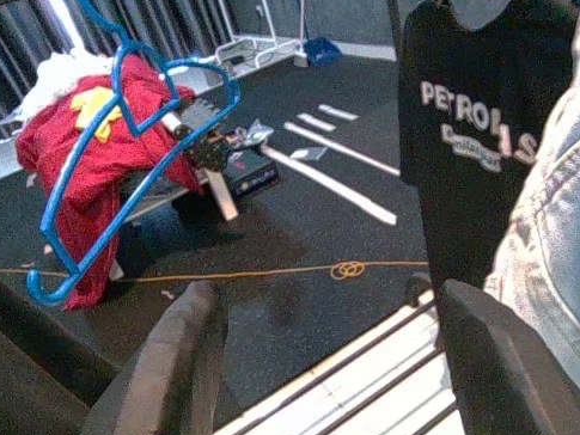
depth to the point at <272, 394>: 41.4 in.
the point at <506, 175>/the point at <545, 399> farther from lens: The point at <506, 175>.
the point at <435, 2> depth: 22.2 in.
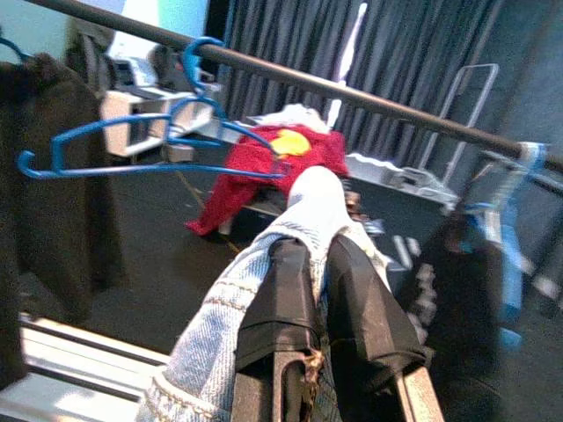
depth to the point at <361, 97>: 16.8 in.
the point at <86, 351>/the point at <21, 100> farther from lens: The point at <86, 351>.
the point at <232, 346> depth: 3.3 in.
